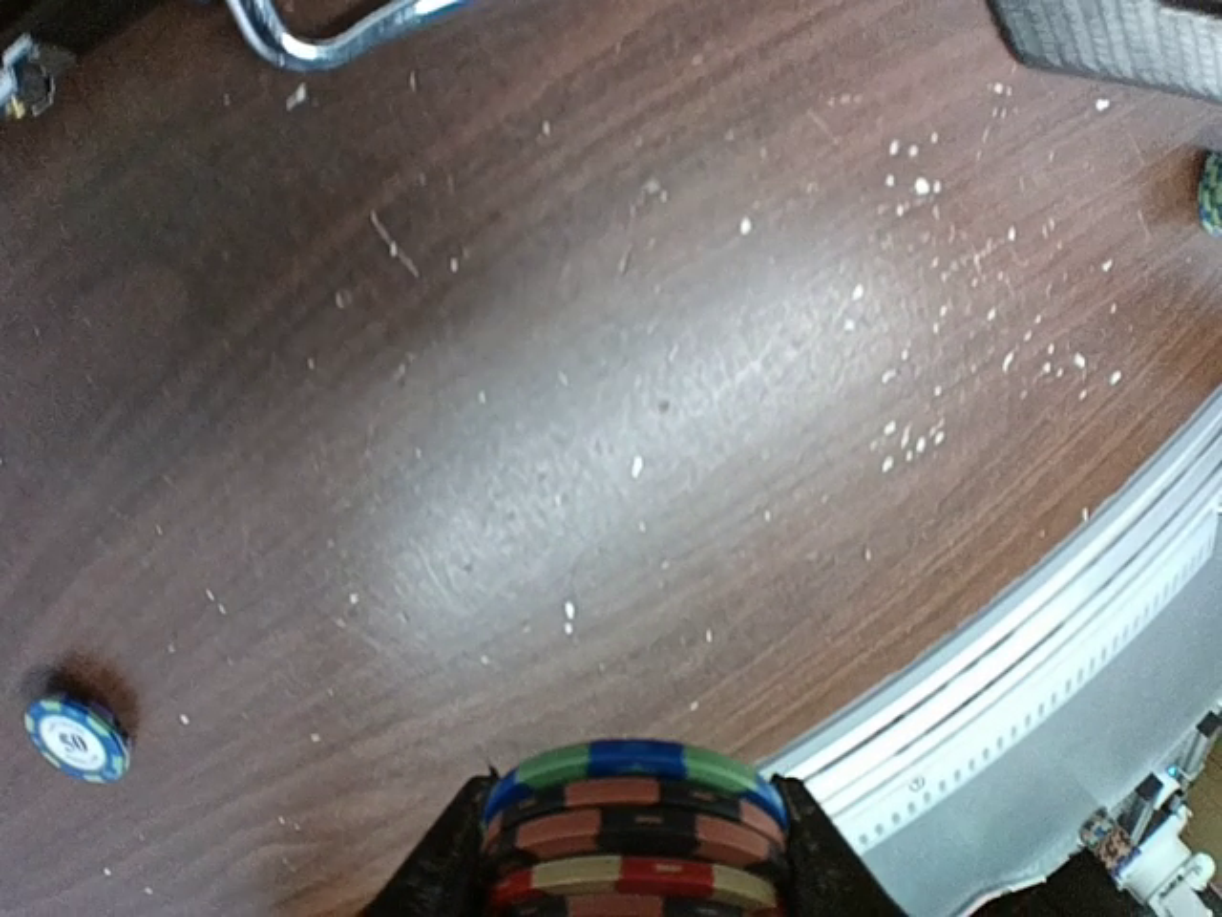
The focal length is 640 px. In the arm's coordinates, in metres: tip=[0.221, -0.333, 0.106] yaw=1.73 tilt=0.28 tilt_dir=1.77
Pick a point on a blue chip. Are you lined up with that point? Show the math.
Blue chip: at (104, 755)
Where the gripper would land: (537, 529)
Error right in the picture ≈ -0.164 m
Error up in the picture ≈ -0.065 m
Picture right, in the arm's axes = (cos(yaw), sin(yaw)) = (cos(1.73), sin(1.73)) = (-0.159, 0.987)
Picture up, in the arm's axes = (-sin(yaw), cos(yaw)) = (-0.987, -0.159)
Move = error right × picture right + error up × picture up = -0.164 × (-0.159, 0.987) + (-0.065) × (-0.987, -0.159) = (0.090, -0.152) m
Target = tip + move = (0.221, -0.333) + (0.090, -0.152) = (0.311, -0.485) m
Length of the move = √(0.090² + (-0.152)²) = 0.177 m
Lined up (within 0.02 m)? 0.177 ≥ 0.02, so no
